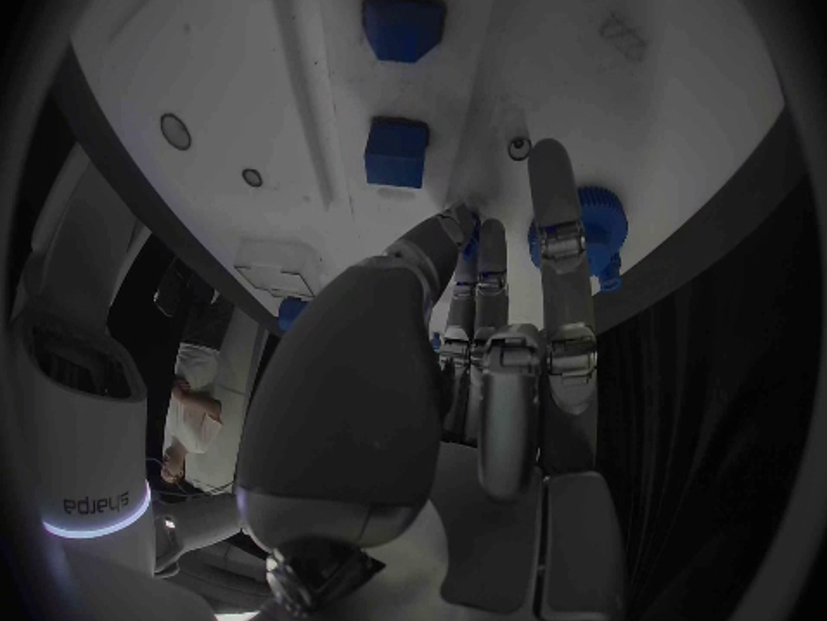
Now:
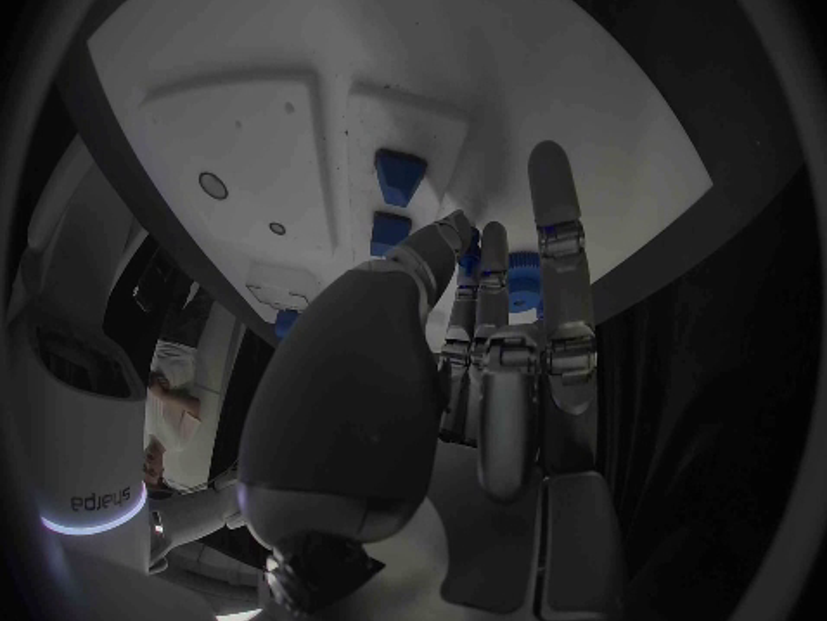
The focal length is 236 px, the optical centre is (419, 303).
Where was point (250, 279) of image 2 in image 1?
[239, 258]
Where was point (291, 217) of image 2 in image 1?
[265, 153]
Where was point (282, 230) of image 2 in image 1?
[259, 180]
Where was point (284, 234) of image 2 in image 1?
[261, 184]
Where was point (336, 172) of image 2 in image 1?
[315, 69]
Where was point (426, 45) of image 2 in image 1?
out of view
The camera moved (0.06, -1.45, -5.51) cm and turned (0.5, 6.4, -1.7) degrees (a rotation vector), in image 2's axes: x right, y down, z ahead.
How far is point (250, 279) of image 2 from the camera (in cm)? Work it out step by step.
Match in image 1: (239, 258)
Lens distortion: too large to triangulate
Estimated depth ≈ 20.2 cm
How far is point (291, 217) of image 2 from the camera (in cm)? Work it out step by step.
Match in image 1: (265, 153)
Lens distortion: too large to triangulate
Estimated depth ≈ 13.9 cm
